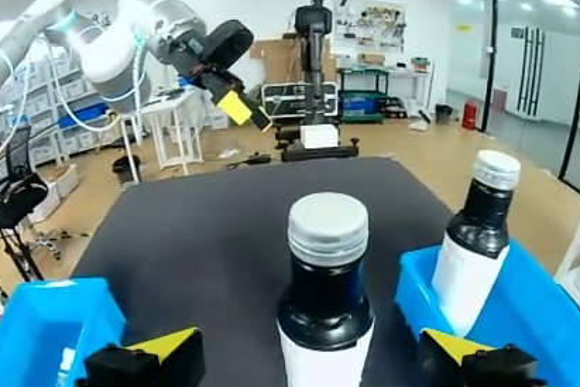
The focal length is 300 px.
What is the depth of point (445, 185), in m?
2.31
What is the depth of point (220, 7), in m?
3.01
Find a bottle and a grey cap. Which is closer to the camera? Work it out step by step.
Bottle: pixel (476, 239), depth ≈ 22.9 cm
Grey cap: pixel (329, 223), depth ≈ 13.7 cm
Compare the depths: 13.7 < 22.9
Closer: grey cap
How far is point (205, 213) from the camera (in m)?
0.52
